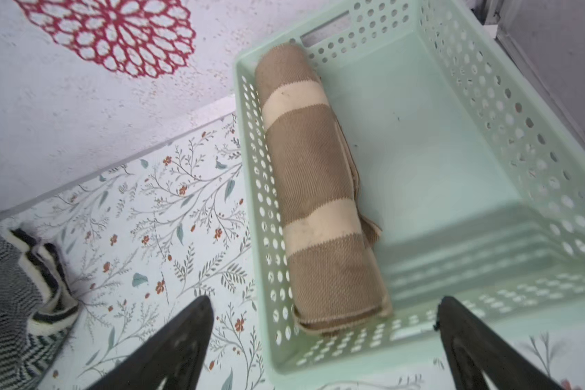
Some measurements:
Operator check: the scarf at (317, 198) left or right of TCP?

left

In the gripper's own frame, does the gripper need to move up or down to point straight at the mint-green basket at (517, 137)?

up

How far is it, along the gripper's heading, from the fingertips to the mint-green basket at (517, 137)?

0.131 metres

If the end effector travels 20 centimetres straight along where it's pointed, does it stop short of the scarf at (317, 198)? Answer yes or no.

no

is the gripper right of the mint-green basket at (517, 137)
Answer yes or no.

no

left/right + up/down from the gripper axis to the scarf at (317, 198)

0.011 metres to the left; 0.026 metres down

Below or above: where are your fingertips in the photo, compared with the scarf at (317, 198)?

below

